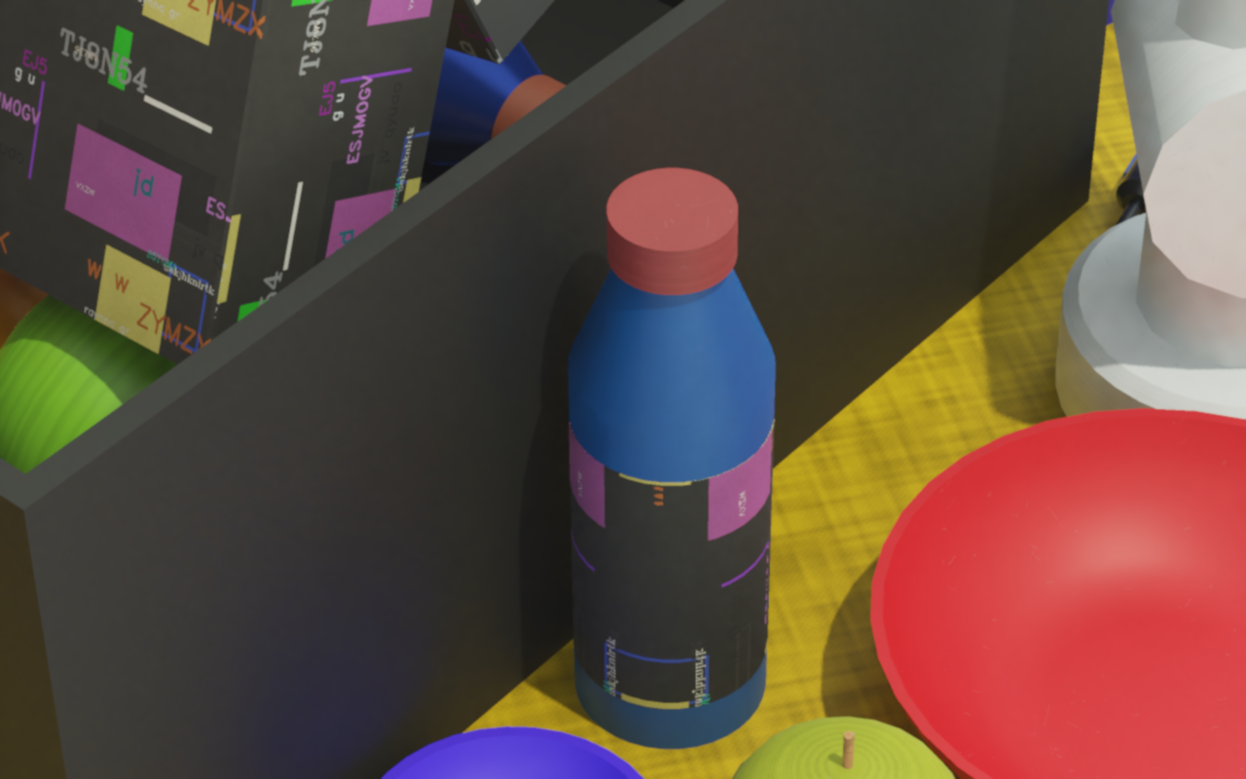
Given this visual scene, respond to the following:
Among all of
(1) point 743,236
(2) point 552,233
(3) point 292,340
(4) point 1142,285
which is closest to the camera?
(3) point 292,340

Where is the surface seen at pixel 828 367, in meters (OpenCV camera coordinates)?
(0.056, -0.006, 1.001)

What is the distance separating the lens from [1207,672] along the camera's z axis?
3.081ft

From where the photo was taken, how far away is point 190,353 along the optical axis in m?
0.837

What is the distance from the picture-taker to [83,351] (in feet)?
2.853

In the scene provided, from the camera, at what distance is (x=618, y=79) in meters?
0.852

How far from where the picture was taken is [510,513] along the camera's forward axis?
0.901m

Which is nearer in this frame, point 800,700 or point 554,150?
point 554,150

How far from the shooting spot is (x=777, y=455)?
100.0 centimetres

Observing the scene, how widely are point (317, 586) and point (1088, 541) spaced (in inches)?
8.86

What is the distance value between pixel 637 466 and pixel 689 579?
38 mm

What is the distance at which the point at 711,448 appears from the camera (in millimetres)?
859

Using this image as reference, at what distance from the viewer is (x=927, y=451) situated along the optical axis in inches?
39.64

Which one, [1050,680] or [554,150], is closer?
[554,150]

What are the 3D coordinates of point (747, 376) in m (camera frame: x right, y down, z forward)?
(0.029, -0.003, 0.857)

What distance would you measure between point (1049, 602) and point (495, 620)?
147mm

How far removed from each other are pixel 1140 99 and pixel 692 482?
0.552ft

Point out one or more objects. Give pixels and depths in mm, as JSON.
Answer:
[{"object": "bottle", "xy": [671, 472], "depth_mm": 862}]
